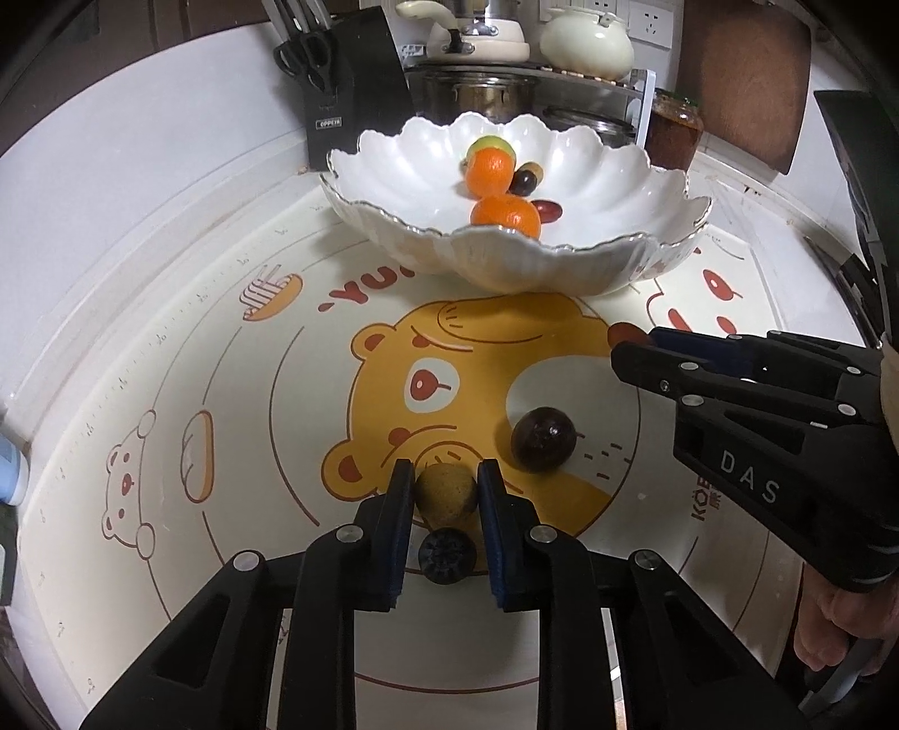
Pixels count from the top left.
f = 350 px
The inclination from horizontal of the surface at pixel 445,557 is 8°.
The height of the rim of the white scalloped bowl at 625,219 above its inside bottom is 6.3 cm.
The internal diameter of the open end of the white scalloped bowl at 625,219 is 27.8 cm.
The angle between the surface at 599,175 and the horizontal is 50°.
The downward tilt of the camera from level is 52°.
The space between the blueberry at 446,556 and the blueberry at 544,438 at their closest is 3.5 cm.
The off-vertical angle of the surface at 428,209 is 82°.
